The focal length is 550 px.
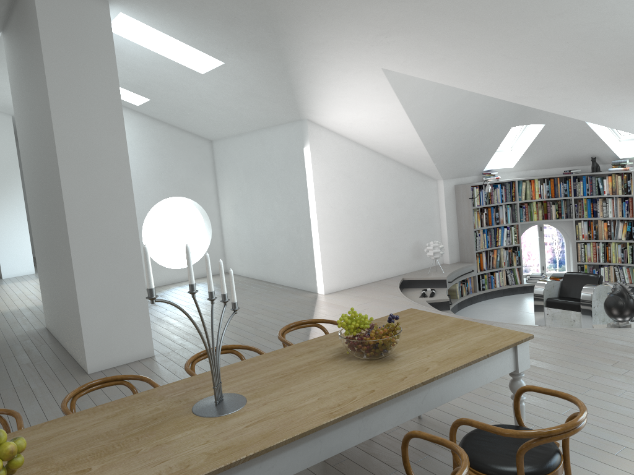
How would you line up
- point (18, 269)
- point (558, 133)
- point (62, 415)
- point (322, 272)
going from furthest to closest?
point (18, 269) → point (558, 133) → point (322, 272) → point (62, 415)

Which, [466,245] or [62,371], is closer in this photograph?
[62,371]

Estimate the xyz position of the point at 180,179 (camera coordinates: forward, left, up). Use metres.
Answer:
(10.37, 2.58, 0.78)

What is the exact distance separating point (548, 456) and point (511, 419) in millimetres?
1460

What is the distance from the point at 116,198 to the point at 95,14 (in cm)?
190

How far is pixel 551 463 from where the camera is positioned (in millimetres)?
2465

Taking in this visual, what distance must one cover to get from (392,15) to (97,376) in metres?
4.51

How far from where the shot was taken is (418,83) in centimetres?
630

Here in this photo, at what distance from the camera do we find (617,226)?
9140 mm

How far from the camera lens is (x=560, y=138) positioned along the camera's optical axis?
9002 mm

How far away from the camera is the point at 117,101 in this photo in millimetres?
5811

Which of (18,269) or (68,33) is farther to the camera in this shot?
(18,269)

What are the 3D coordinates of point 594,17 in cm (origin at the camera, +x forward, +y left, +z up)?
(404, -204, 150)

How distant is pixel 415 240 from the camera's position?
9.27 meters

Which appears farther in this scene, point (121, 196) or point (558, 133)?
point (558, 133)

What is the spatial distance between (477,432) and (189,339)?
4.48m

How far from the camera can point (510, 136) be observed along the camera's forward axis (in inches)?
908

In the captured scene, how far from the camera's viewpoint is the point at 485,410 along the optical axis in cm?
405

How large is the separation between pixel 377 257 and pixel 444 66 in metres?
4.05

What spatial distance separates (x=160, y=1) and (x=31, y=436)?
434cm

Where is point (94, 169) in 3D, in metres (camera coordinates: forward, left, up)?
(5.69, 2.31, 0.54)

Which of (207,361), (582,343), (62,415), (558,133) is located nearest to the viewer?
(62,415)

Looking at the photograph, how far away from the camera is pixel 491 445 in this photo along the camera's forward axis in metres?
2.64
